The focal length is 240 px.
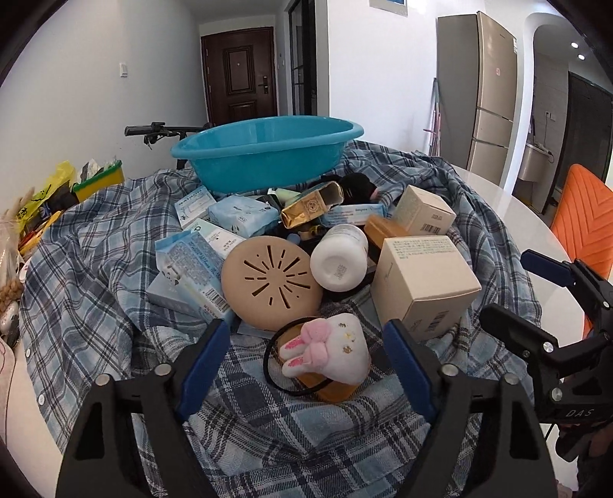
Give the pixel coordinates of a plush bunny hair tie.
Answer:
(330,349)

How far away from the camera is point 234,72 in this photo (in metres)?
2.879

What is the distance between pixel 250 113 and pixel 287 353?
4.303 m

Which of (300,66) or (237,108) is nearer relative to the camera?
(300,66)

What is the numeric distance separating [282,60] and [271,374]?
12.426 ft

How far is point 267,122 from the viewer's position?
0.497 metres

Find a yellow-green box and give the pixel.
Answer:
(102,180)

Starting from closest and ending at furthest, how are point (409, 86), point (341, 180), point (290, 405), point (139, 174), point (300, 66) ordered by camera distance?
1. point (290, 405)
2. point (341, 180)
3. point (139, 174)
4. point (409, 86)
5. point (300, 66)

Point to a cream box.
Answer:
(422, 280)

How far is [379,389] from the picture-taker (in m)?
0.120

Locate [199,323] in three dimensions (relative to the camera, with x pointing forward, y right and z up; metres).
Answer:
(0.175, -0.088, -0.053)

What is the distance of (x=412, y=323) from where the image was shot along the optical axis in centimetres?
13.7

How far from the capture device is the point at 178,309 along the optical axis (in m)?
0.178

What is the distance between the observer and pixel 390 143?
65.29 inches

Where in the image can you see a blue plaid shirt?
(96,291)

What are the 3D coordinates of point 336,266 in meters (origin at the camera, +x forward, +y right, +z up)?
(0.154, 0.020, -0.005)

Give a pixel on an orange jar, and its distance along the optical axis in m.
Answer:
(337, 389), 0.127 m

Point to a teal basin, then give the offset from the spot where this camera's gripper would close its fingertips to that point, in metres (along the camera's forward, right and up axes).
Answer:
(268, 153), offset (0.141, -0.047, 0.166)

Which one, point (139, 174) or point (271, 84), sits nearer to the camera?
point (139, 174)

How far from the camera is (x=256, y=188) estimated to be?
32.1 centimetres

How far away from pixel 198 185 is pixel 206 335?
13.48 inches

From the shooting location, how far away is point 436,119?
1450mm
